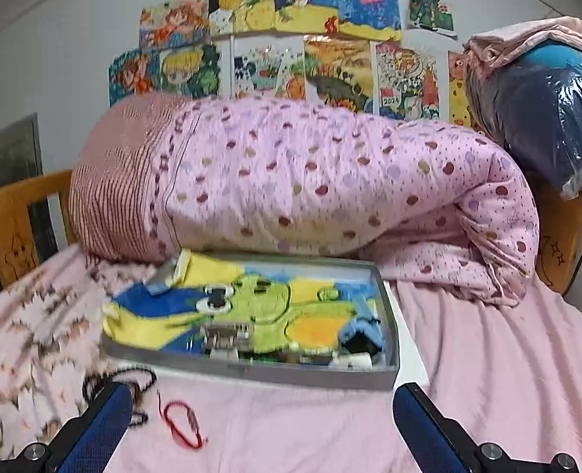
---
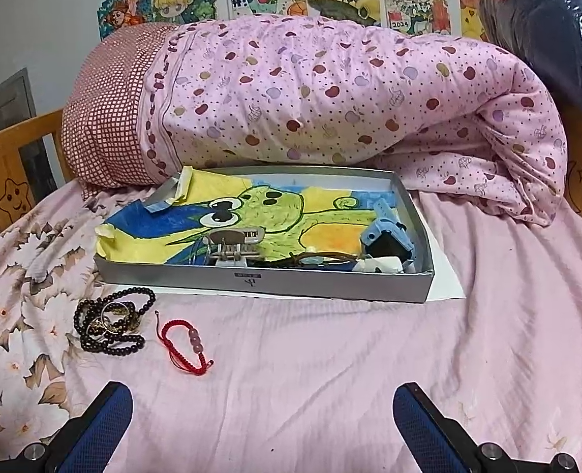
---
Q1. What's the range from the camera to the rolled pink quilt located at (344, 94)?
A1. about 0.379 metres

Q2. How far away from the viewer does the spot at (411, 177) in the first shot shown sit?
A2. about 0.421 metres

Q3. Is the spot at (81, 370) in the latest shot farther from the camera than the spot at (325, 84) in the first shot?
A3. no

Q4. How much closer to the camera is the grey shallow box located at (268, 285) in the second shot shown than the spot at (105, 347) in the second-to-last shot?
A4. 0.044 metres

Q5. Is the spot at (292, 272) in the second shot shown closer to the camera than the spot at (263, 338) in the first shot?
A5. yes

